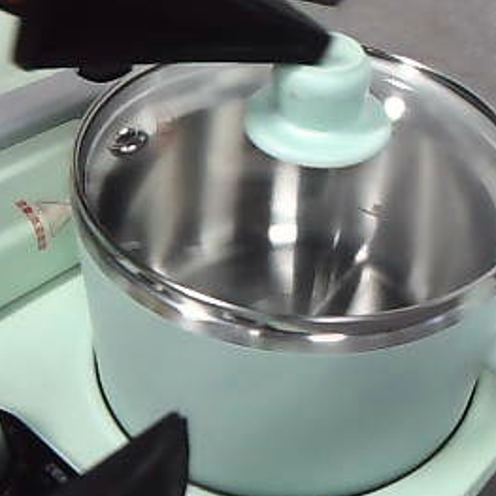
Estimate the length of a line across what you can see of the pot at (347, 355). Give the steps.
True size: about 15.6 cm
Edge pixels: (397, 56), (414, 465)
Size in pixels = sqrt((414 - 397)^2 + (465 - 56)^2) = 409 px
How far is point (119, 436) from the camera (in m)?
0.307
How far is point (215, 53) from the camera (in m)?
0.250
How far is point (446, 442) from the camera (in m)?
0.324
